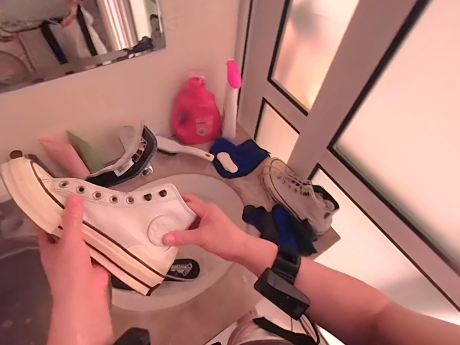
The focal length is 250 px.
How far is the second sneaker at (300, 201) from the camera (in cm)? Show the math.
Edges: (264, 165), (332, 221)
True span across the view: about 23.8 cm
Span in the image = sqrt((332 - 264)^2 + (221 - 165)^2) = 88 px
Depth = focal length * true span / span in the image = 250 * 23.8 / 88 = 67.6 cm
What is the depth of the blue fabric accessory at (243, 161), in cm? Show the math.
Edges: (210, 153), (269, 153)
True span across the view: about 18.8 cm
Span in the image = 269 - 210 = 59 px
Depth = focal length * true span / span in the image = 250 * 18.8 / 59 = 79.7 cm
